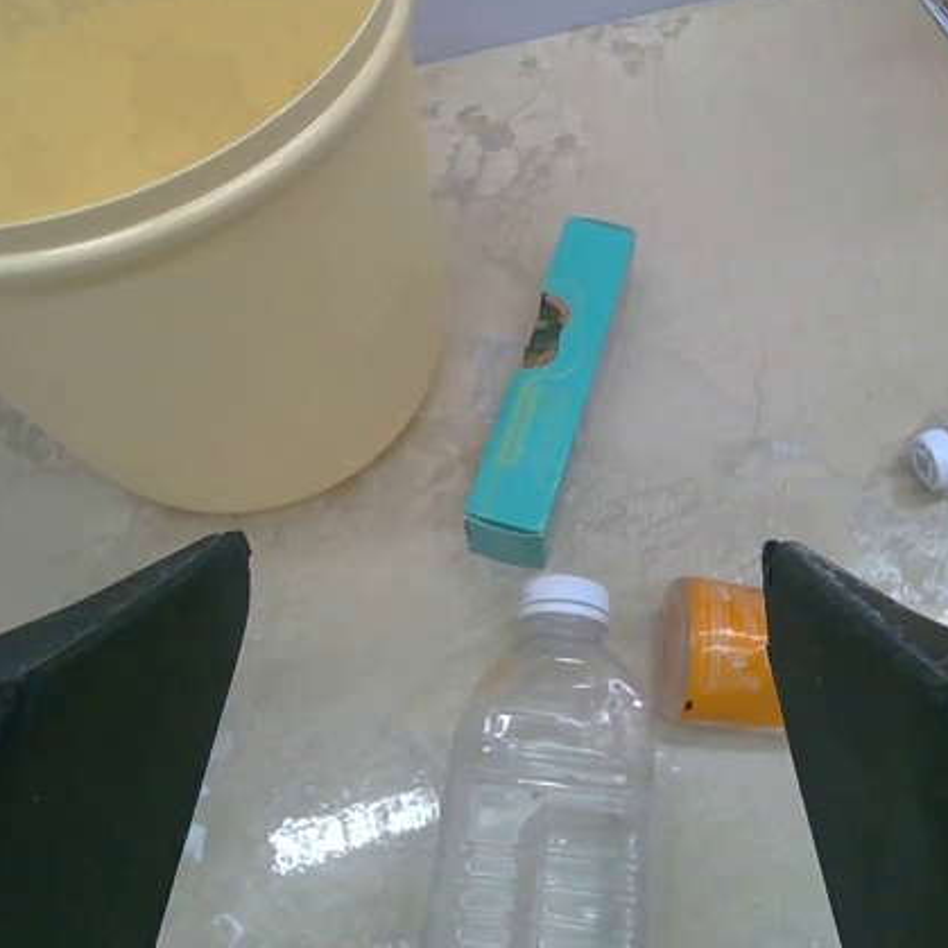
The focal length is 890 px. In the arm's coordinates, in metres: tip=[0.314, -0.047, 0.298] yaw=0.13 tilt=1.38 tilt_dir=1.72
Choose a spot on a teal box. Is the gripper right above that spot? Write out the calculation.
Teal box: pixel (532, 440)
Spot straight below the gripper: (547, 763)
Offset right in the picture: about -0.009 m
Offset up in the picture: about 0.150 m
Picture right, in the arm's axes = (cos(yaw), sin(yaw)) = (cos(0.13), sin(0.13)) = (0.992, 0.130)
Picture up, in the arm's axes = (-sin(yaw), cos(yaw)) = (-0.130, 0.992)
Move = offset right * picture right + offset up * picture up = -0.009 * (0.992, 0.130) + 0.150 * (-0.130, 0.992) = (-0.028, 0.148) m
Goal = tip + move = (0.314, -0.047) + (-0.028, 0.148) = (0.286, 0.101) m
Length of the move = sqrt((-0.028)^2 + 0.148^2) = 0.151 m
Lined up (within 0.02 m)? 0.151 >= 0.02, so no
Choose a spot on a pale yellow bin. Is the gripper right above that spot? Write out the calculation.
Pale yellow bin: pixel (116, 111)
Spot straight below the gripper: (547, 763)
Offset right in the picture: about -0.225 m
Offset up in the picture: about 0.314 m
Picture right, in the arm's axes = (cos(yaw), sin(yaw)) = (cos(0.13), sin(0.13)) = (0.992, 0.130)
Picture up, in the arm's axes = (-sin(yaw), cos(yaw)) = (-0.130, 0.992)
Move = offset right * picture right + offset up * picture up = -0.225 * (0.992, 0.130) + 0.314 * (-0.130, 0.992) = (-0.264, 0.282) m
Goal = tip + move = (0.314, -0.047) + (-0.264, 0.282) = (0.050, 0.235) m
Length of the move = sqrt((-0.264)^2 + 0.282^2) = 0.386 m
Lined up (within 0.02 m)? 0.386 >= 0.02, so no
